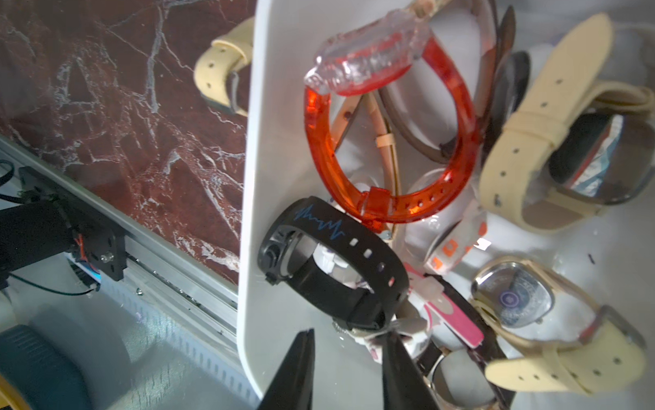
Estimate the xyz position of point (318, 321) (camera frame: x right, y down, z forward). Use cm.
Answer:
(-0.6, 7.7, 20.3)

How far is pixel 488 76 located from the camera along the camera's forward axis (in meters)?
0.102

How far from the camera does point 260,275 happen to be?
14.8 cm

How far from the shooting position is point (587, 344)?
0.275ft

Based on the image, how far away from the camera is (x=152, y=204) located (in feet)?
0.936

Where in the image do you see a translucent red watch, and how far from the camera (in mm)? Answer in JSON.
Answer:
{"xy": [460, 126], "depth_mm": 101}

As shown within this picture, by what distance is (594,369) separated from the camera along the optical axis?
8.4 centimetres

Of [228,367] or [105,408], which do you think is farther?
[105,408]

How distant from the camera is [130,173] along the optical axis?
286 millimetres

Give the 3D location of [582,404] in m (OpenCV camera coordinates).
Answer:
(0.119, 0.086, 0.125)

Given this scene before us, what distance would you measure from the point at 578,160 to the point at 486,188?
0.152 ft

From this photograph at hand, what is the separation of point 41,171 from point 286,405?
471mm

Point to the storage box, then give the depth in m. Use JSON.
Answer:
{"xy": [253, 161], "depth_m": 0.117}

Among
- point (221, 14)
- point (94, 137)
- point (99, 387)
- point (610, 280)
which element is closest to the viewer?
point (610, 280)

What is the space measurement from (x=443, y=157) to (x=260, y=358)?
0.144 metres

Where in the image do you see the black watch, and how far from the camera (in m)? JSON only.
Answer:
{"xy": [328, 226], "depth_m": 0.121}

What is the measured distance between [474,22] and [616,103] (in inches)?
2.35

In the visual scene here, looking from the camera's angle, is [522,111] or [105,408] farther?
[105,408]

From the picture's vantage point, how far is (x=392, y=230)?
138 mm

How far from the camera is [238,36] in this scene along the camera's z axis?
10.3 cm
